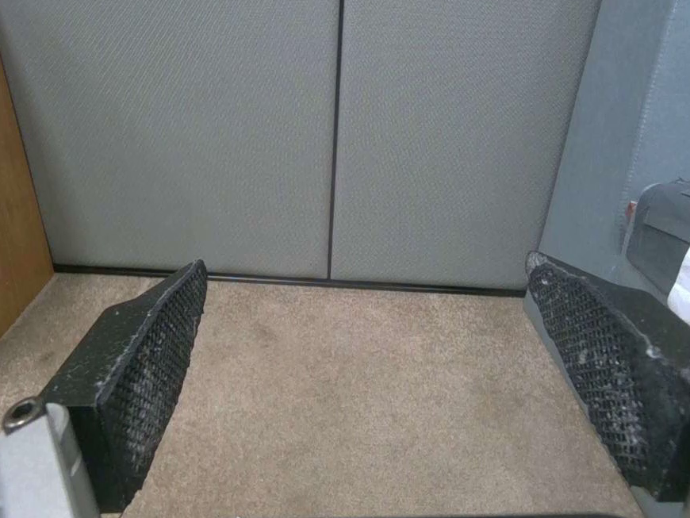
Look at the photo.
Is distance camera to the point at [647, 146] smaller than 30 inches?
yes
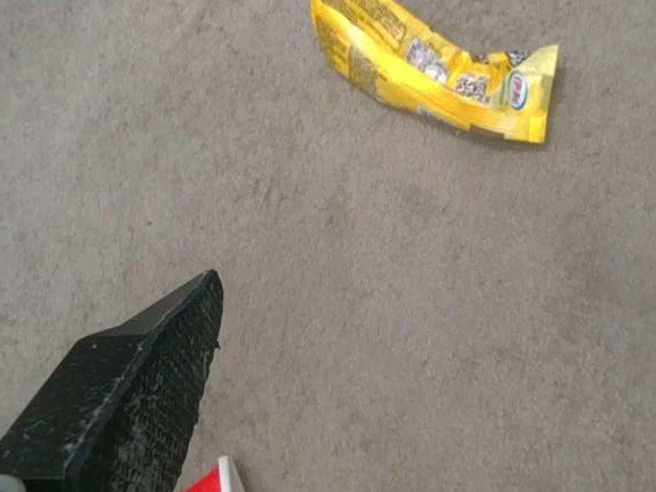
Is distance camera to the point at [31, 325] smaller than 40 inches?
yes
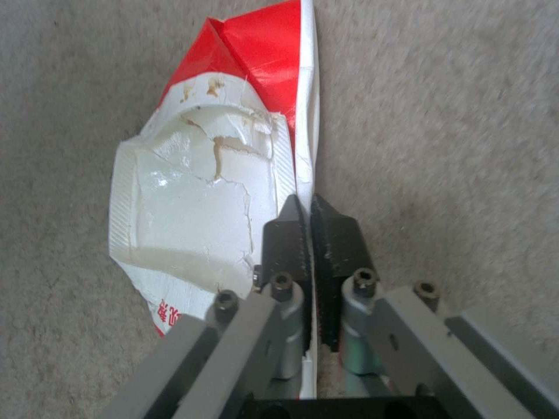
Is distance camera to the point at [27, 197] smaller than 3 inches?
no
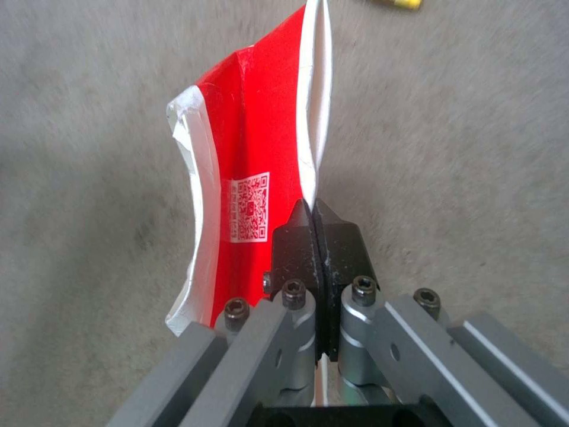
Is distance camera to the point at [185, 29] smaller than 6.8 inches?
no
